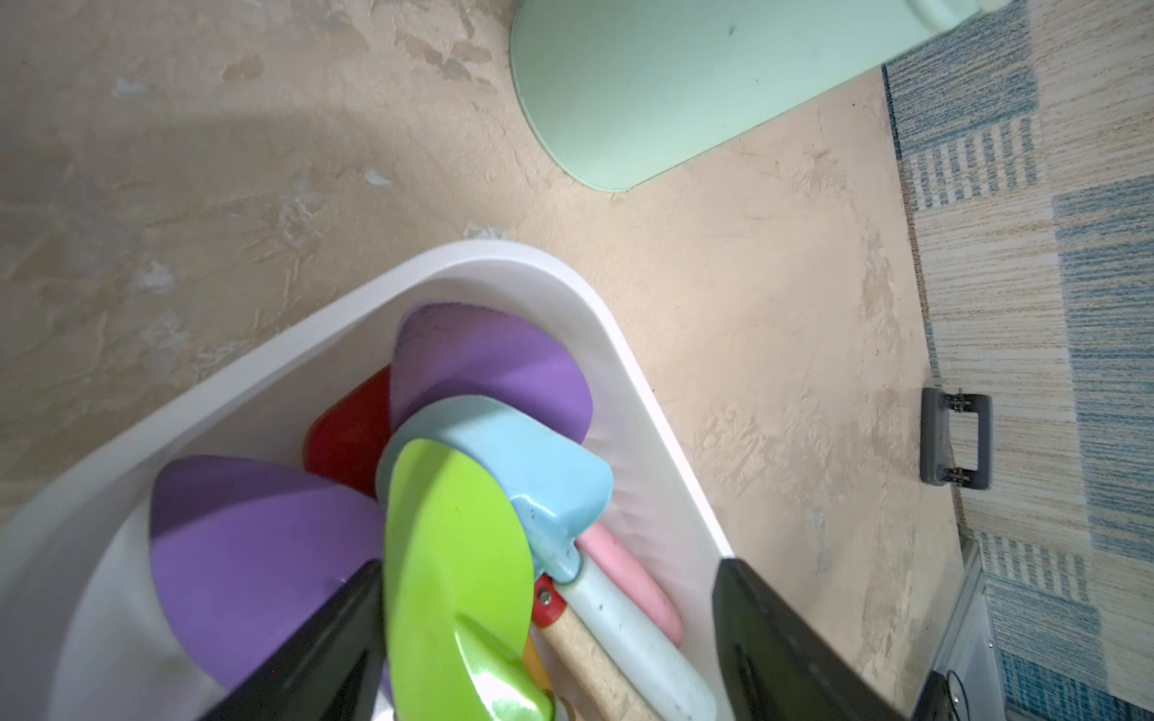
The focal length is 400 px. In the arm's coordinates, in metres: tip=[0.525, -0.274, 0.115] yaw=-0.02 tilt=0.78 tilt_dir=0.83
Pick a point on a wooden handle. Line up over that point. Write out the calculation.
Wooden handle: pixel (615, 697)
Spot straight below the gripper: (442, 496)
Error right in the image ≈ 0.061 m
Error up in the image ≈ -0.075 m
Image right, in the arm's axes = (cos(yaw), sin(yaw)) = (cos(-0.02), sin(-0.02)) = (1.000, -0.020)
Image up, in the arm's axes = (-sin(yaw), cos(yaw)) = (0.020, 1.000)
Move = error right × image right + error up × image up = 0.061 × (1.000, -0.020) + (-0.075) × (0.020, 1.000) = (0.059, -0.076) m
Target = tip + move = (0.525, -0.274) + (0.059, -0.076) = (0.584, -0.350) m
Distance to move = √(0.059² + (-0.076)²) = 0.096 m
Lined up before the move (within 0.02 m)? 0.096 ≥ 0.02, so no
